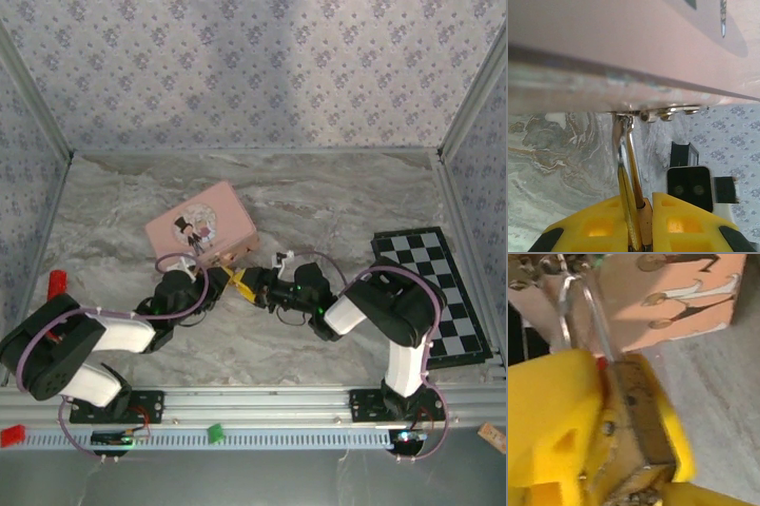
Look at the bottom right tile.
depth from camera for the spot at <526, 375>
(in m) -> 0.106
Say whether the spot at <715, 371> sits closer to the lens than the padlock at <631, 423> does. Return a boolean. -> false
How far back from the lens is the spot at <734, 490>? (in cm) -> 27.5
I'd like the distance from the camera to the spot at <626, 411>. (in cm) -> 9.3
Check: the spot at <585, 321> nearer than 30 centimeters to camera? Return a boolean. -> true
